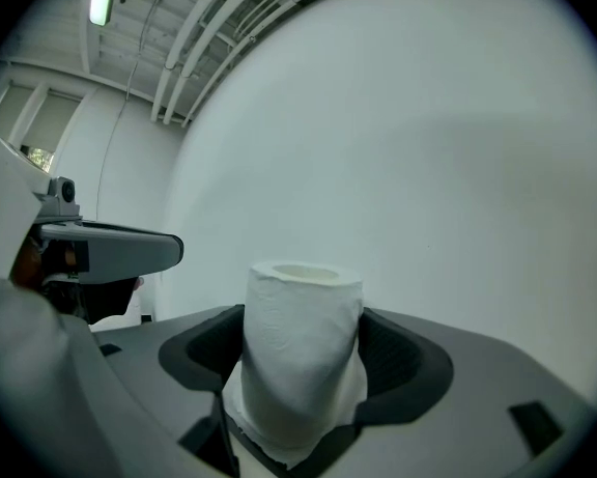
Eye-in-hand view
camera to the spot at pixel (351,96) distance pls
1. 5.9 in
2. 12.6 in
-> 1.
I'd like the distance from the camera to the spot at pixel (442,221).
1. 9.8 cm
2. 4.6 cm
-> 1.
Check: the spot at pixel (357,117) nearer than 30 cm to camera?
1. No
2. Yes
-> 2.
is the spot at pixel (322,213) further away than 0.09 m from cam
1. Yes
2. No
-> 1.
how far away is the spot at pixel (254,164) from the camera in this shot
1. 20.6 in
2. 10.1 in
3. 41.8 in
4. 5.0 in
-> 2.
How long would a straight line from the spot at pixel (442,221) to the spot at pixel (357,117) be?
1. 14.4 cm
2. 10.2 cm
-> 1.
